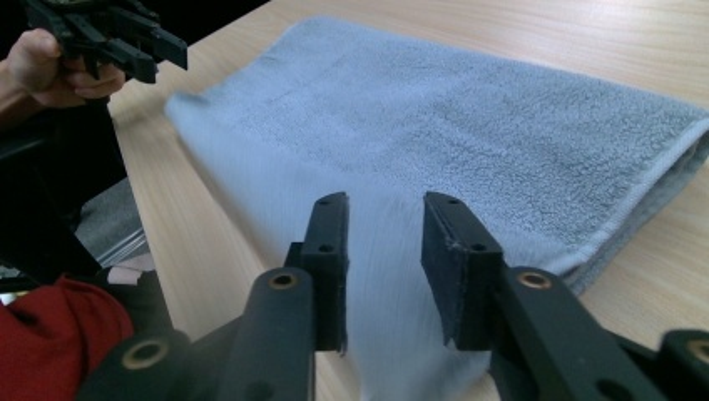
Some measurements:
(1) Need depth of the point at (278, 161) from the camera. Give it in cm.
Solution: Roughly 27.2 cm.
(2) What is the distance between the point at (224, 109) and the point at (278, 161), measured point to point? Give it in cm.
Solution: 12.0 cm
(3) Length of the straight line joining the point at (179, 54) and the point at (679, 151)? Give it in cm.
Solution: It's about 36.3 cm.
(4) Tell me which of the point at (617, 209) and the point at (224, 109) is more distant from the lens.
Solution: The point at (224, 109) is the more distant one.
